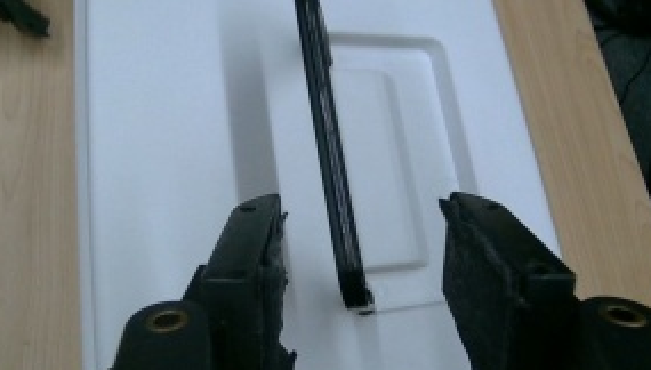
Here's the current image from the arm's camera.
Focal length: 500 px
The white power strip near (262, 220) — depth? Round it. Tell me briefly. No white power strip in view, so I can't say.
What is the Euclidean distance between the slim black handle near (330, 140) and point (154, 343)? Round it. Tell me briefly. Approximately 4 inches.
